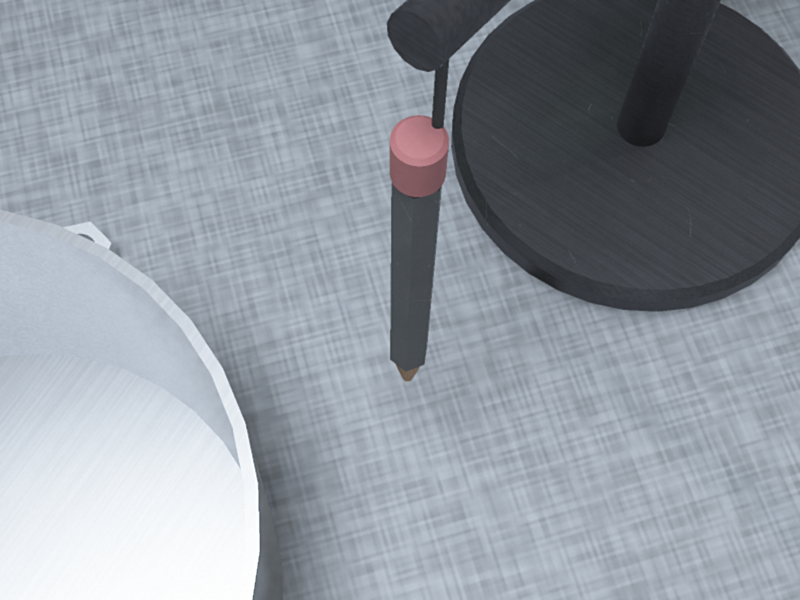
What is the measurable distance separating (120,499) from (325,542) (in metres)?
0.064

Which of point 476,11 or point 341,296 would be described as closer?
point 476,11

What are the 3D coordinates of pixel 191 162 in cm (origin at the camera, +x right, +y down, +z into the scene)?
(-7.4, -4.9, 39.7)

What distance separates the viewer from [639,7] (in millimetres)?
409

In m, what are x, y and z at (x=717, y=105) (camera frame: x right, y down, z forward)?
(0.111, -0.068, 0.393)

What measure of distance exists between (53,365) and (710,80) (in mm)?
245

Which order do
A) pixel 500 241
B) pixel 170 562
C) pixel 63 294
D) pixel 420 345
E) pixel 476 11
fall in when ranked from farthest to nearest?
1. pixel 500 241
2. pixel 170 562
3. pixel 63 294
4. pixel 420 345
5. pixel 476 11

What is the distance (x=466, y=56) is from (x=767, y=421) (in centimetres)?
16.9

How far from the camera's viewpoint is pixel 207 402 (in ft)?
1.052

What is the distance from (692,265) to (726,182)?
0.113 ft

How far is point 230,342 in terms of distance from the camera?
37.0cm

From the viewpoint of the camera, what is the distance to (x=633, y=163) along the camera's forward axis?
0.383 m

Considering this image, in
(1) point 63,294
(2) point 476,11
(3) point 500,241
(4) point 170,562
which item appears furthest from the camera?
(3) point 500,241

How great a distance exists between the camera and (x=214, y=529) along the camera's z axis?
1.121ft

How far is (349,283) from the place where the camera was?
0.379 meters

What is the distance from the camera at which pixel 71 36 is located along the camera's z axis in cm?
41.8

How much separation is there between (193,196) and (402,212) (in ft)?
0.618

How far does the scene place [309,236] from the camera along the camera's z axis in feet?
1.267

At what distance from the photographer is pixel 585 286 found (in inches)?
14.45

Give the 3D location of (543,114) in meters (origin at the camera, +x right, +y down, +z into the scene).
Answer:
(0.050, -0.064, 0.391)

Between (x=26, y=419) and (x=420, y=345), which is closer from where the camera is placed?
(x=420, y=345)

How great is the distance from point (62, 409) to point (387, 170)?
0.137 m
